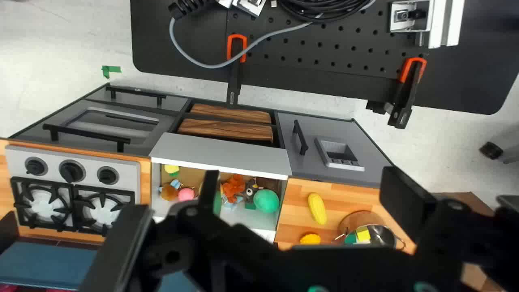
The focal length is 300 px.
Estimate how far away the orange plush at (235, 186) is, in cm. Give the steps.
Real size ≈ 6.9 cm
Edge pixels: (225, 196), (243, 179)
Size in pixels = √((243 - 225)² + (196 - 179)²) = 25 px
Distance = focal length · real size / size in pixels = 300 · 6.9 / 25 = 82.8 cm
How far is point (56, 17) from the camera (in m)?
1.15
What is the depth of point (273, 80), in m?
0.49
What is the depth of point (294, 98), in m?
1.26
